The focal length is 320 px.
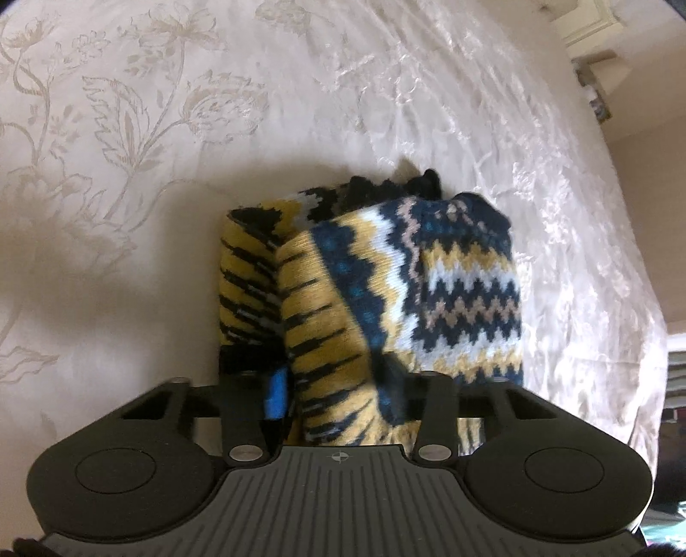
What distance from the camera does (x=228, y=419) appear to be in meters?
0.07

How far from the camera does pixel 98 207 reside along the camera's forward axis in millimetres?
115

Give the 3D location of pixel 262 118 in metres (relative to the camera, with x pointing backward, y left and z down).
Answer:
(-0.166, 0.045, -0.099)

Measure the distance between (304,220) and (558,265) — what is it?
1.166ft

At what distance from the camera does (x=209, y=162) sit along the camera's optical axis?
0.484ft

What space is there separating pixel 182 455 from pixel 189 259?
4.05 inches

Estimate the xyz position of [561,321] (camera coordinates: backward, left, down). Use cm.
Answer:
(-33.6, -29.0, 4.7)

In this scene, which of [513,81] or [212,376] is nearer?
[212,376]

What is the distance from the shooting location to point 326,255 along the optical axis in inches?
5.13

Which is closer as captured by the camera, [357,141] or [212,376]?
[212,376]

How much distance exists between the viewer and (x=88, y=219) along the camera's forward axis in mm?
112

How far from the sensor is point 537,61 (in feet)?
1.86

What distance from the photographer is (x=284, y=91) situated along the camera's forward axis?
176 millimetres

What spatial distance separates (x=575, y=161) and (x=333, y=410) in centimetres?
72.1

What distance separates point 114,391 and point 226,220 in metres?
0.10

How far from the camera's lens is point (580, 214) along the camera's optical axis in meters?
0.45

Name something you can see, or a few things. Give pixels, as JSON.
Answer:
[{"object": "knitted garment", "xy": [385, 278]}]

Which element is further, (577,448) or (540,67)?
(540,67)
